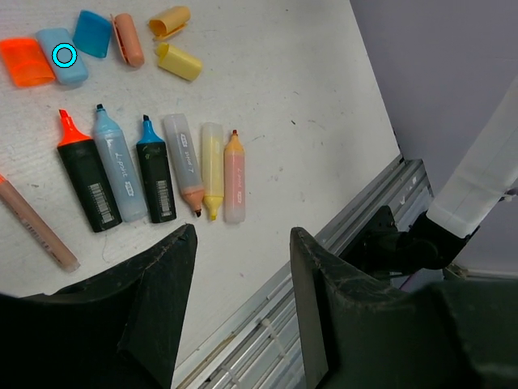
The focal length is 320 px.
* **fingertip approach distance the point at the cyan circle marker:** 15.8 cm
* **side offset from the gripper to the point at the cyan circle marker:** left 14.3 cm
